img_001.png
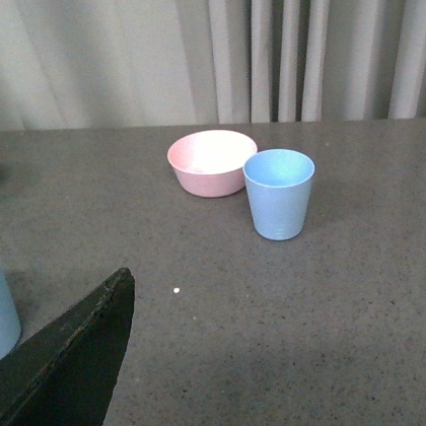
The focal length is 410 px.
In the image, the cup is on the right.
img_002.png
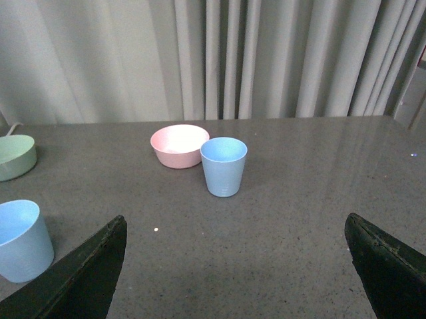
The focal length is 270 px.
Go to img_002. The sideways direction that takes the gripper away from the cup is right.
